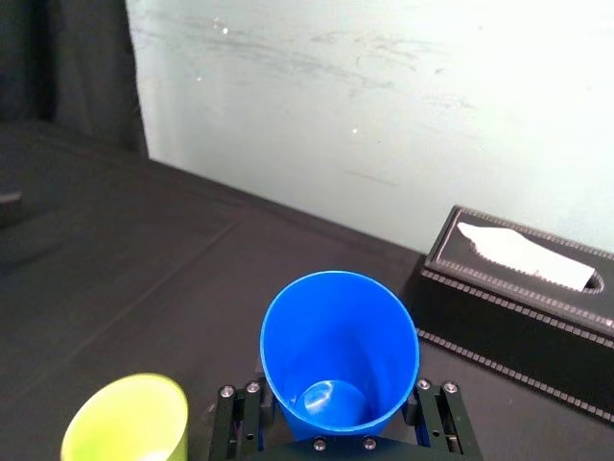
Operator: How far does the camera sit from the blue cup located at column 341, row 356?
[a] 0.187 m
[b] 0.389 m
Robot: [a] 0.187 m
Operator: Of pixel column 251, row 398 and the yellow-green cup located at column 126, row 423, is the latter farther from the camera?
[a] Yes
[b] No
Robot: [a] Yes
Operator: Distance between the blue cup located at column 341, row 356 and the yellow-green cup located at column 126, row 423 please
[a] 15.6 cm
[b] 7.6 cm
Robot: [a] 15.6 cm
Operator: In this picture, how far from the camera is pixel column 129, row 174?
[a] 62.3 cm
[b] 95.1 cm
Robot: [a] 62.3 cm
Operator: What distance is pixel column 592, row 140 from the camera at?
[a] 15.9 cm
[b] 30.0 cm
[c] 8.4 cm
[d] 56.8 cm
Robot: [d] 56.8 cm
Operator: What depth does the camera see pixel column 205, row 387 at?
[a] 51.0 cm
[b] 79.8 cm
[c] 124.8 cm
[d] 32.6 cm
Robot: [d] 32.6 cm
